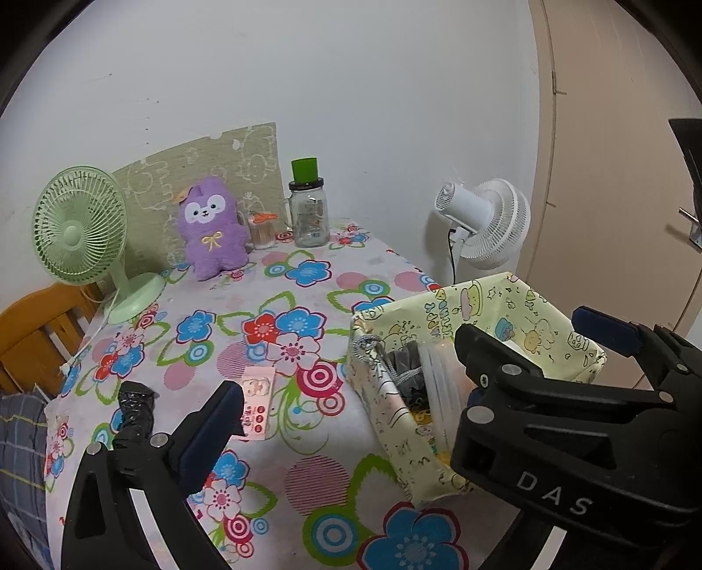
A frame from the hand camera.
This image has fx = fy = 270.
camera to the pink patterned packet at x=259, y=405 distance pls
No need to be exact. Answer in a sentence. The depth at the pink patterned packet at x=259, y=405 is 10 inches.
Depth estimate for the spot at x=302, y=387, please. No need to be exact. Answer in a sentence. From the viewpoint of this photo, the spot at x=302, y=387 is 11 inches away.
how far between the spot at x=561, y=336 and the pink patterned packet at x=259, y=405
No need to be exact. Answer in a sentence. The real-world distance between the spot at x=561, y=336 and the pink patterned packet at x=259, y=405 is approximately 12 inches.
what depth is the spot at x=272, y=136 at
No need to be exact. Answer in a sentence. Judging by eye, the spot at x=272, y=136 is 20 inches from the camera.
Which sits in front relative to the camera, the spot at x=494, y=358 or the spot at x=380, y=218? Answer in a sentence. Comparing the spot at x=494, y=358 and the spot at x=380, y=218, the smaller distance from the camera belongs to the spot at x=494, y=358.
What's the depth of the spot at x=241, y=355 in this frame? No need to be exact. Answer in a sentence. From the lens, the spot at x=241, y=355 is about 13 inches away.
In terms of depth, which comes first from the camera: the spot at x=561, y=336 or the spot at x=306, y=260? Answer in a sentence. Between the spot at x=561, y=336 and the spot at x=306, y=260, the one that comes first in depth is the spot at x=561, y=336.
